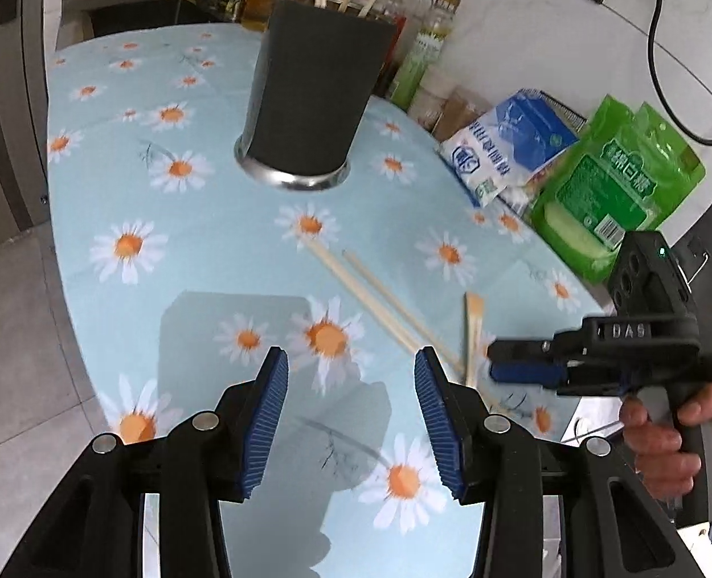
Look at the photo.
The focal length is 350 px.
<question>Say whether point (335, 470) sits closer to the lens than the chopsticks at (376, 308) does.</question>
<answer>yes</answer>
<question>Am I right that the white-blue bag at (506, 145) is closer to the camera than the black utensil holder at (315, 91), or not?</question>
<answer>no</answer>
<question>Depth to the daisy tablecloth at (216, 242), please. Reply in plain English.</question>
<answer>Somewhere near 249 mm.</answer>
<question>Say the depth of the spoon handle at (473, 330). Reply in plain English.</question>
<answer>Looks like 278 mm.</answer>
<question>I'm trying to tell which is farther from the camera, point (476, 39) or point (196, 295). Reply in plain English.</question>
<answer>My answer is point (476, 39).</answer>
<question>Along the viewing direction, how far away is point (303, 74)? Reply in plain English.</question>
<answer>It's roughly 228 mm from the lens.</answer>
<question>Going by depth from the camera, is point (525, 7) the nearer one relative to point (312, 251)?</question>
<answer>no</answer>
